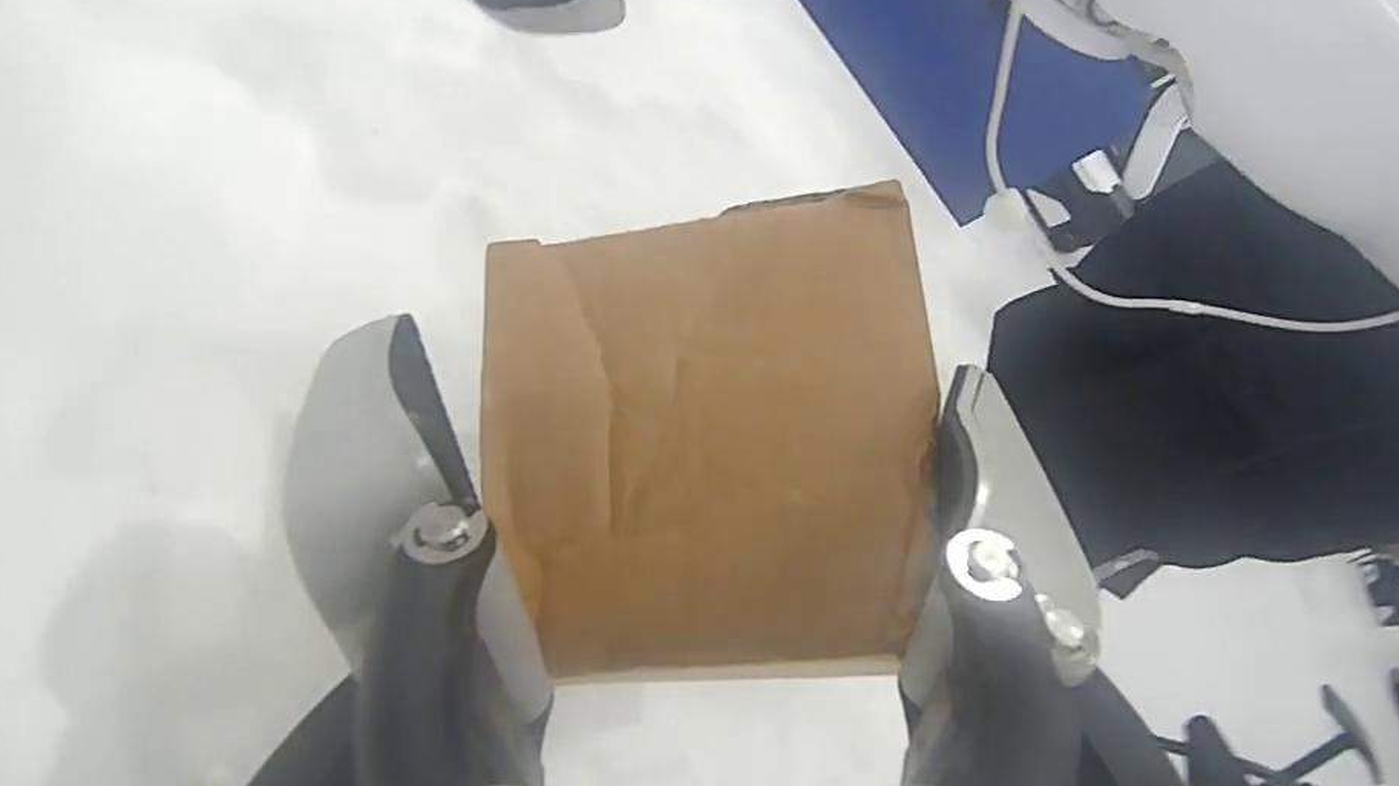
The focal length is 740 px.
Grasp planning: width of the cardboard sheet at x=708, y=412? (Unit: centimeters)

8cm

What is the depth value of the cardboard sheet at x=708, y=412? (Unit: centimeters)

12cm

